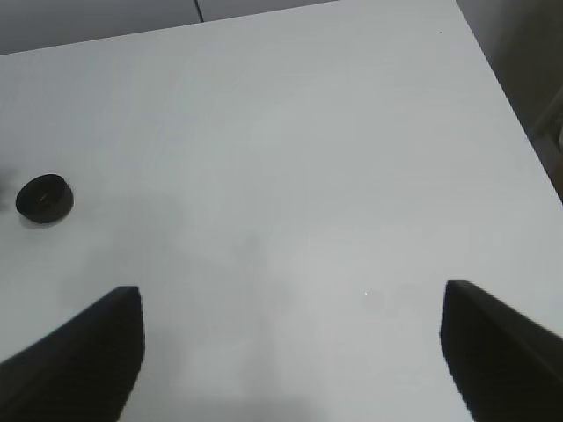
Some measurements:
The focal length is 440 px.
[INFO] measured depth of the teacup at 43,198: 457 mm
[INFO] measured depth of the point at 493,118: 497 mm
[INFO] measured depth of the point at 458,172: 454 mm
